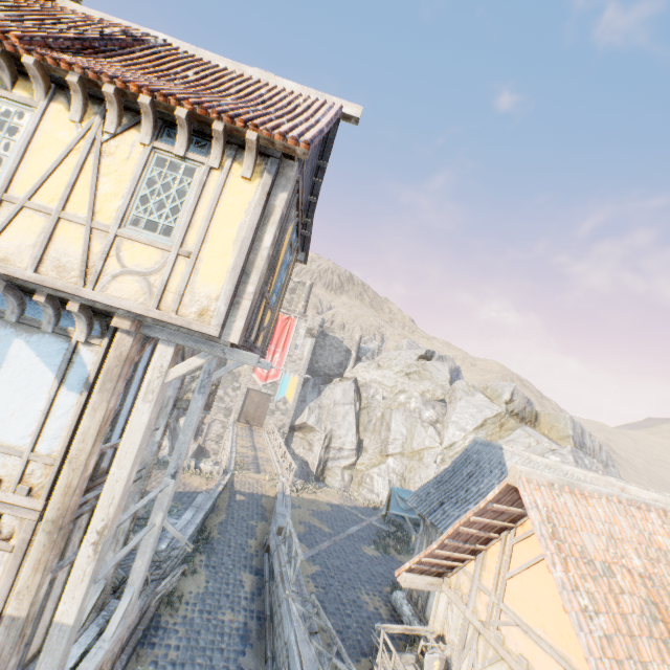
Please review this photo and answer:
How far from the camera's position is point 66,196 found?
4711 mm

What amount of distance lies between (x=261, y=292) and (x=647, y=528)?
7.31 metres

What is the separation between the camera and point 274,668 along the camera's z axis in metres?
9.80

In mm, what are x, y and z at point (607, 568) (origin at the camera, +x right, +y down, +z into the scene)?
(3721, 3192, 4570)

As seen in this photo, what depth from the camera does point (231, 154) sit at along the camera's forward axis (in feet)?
16.6

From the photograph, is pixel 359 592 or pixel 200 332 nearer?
pixel 200 332

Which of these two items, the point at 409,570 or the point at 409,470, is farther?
the point at 409,470

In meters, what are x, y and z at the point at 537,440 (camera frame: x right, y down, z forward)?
(18.70, 9.71, 30.92)

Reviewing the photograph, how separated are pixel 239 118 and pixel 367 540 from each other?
59.7 ft

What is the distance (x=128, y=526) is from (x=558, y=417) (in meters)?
39.8

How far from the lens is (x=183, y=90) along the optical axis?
5.40 metres

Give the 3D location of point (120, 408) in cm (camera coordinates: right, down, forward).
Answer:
(-380, 131, 595)

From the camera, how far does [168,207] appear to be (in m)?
4.89

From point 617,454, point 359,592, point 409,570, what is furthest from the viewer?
point 617,454

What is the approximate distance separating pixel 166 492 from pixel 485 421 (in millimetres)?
32999

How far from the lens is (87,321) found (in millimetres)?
4934

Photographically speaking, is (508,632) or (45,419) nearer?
(45,419)

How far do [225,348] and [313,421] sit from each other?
119 ft

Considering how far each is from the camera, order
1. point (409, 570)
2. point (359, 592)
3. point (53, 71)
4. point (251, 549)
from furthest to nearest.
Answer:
1. point (251, 549)
2. point (359, 592)
3. point (409, 570)
4. point (53, 71)

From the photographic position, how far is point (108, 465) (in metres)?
6.19

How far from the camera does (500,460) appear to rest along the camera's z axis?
12000 mm

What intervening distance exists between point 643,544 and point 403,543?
48.2 ft

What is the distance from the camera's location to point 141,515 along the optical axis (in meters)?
12.7
